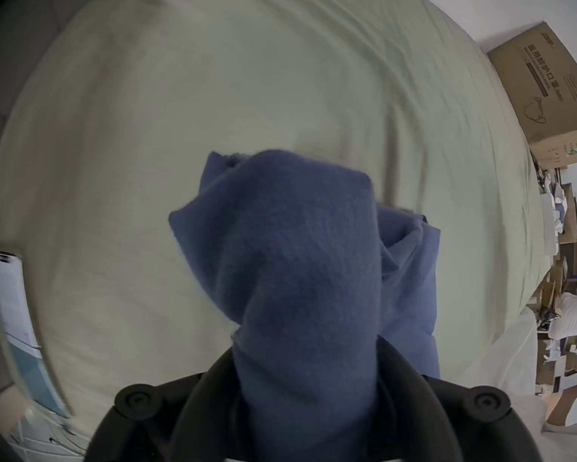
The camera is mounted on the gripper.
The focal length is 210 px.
Of pixel <309, 107> and pixel <136, 197>, the more remote from the camera is pixel <309, 107>.
The distance between the camera and pixel <394, 177> comes out to 18.1 cm.
The photo places pixel <444, 139> at a depth of 21.5 cm.
